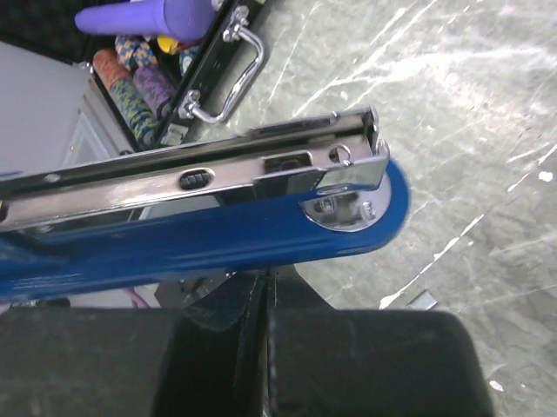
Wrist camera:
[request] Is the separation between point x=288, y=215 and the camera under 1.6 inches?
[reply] no
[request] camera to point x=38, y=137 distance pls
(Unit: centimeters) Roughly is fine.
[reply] ~57 centimeters
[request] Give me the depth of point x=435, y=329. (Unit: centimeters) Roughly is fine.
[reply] ~3 centimeters
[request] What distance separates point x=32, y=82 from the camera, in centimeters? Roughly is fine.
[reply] ~50 centimeters
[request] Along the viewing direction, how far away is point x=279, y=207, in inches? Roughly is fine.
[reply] ~4 inches
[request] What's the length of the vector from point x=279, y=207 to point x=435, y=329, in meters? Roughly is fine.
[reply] ~0.07 meters
